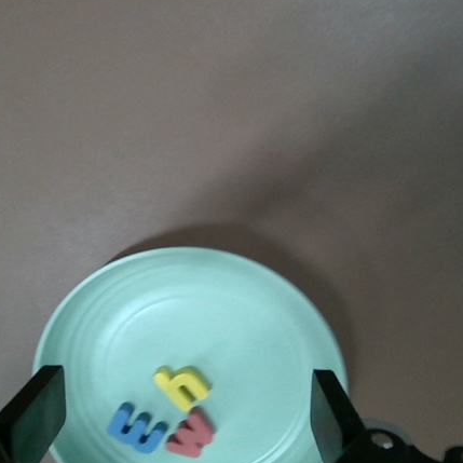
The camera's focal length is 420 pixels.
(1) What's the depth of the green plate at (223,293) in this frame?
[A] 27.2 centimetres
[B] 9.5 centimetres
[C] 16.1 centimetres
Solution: A
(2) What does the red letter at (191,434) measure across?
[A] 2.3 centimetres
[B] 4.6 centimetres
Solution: A
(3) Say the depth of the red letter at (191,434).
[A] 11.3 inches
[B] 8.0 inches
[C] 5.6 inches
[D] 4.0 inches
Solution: A
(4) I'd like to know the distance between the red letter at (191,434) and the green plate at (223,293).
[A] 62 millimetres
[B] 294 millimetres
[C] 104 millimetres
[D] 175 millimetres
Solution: C
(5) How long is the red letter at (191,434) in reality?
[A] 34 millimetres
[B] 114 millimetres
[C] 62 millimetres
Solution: A
